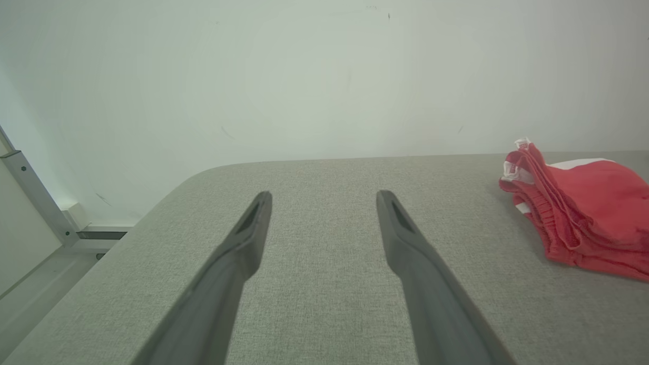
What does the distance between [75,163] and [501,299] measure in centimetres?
105.6

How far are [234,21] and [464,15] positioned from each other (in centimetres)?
48.4

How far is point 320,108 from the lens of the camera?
0.630m

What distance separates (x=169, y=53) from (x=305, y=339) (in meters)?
0.678

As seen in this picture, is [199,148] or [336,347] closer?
[336,347]

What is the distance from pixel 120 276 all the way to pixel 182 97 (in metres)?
0.496

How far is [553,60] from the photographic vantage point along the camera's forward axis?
552 millimetres

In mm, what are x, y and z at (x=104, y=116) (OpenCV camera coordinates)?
(-593, -178, 670)

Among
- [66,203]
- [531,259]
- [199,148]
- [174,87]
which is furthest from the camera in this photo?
[66,203]

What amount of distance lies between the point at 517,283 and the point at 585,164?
0.203 m

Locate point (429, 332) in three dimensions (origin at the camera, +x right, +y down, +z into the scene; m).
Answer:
(0.027, 0.038, 0.063)

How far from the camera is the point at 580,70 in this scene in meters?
0.556

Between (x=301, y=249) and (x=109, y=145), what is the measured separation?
0.744 meters

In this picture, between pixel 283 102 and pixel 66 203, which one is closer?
pixel 283 102

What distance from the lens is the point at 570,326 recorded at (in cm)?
19.0

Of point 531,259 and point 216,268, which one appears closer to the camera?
point 216,268

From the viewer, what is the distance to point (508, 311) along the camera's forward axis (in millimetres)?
206

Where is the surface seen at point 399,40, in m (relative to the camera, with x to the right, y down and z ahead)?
(0.159, -0.304, 0.555)

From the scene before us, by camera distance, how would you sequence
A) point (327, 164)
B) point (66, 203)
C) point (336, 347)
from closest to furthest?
1. point (336, 347)
2. point (327, 164)
3. point (66, 203)

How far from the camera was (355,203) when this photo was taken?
0.344 m

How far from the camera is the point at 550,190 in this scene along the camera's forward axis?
0.837ft

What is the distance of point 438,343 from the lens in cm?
5.9

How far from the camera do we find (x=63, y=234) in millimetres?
723
